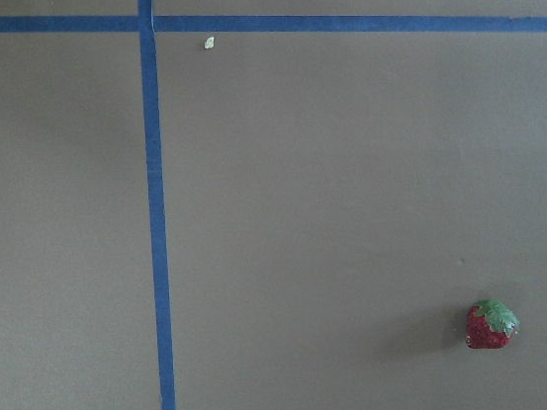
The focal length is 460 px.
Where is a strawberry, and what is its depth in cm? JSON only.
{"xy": [491, 324], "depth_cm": 29.9}
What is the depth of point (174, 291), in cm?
30.9
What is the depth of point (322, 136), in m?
0.301
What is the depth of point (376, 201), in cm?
30.9
